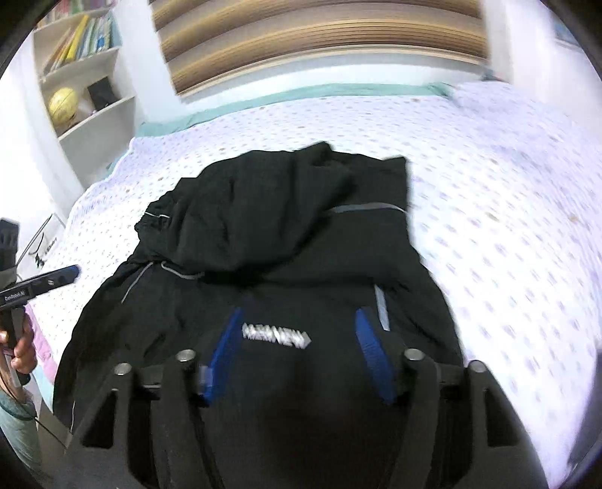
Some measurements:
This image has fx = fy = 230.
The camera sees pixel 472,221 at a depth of 27.3 cm.
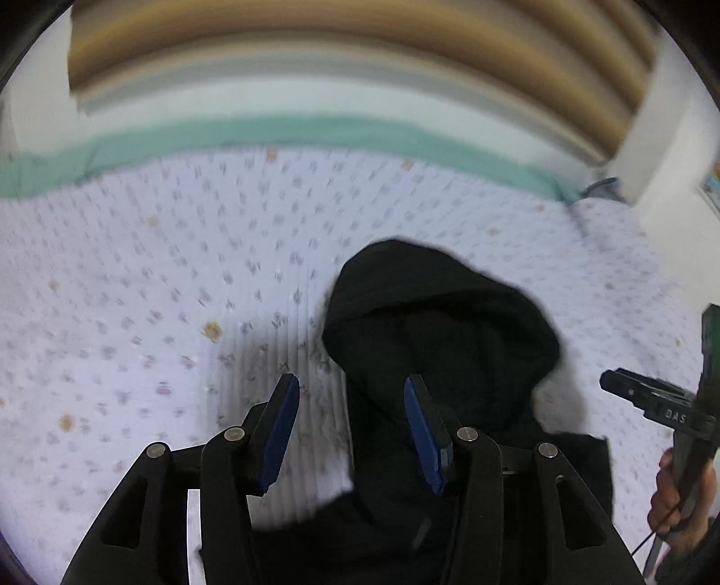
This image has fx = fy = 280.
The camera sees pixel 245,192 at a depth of 36.6 cm.
